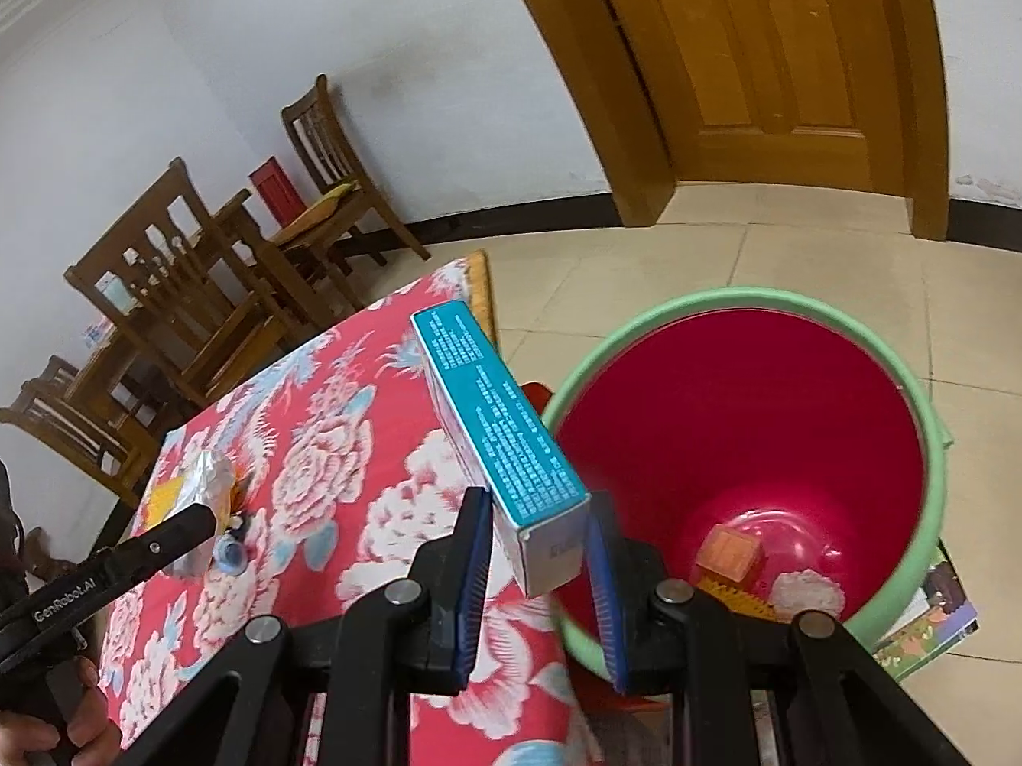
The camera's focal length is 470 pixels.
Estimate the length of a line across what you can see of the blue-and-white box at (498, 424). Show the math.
Actual size ≈ 10.0 cm
Edges: (442, 304), (572, 579)
Size in pixels = √((572 - 442)² + (579 - 304)²) = 304 px
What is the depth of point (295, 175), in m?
2.01
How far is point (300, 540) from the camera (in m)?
0.28
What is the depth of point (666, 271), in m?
1.21
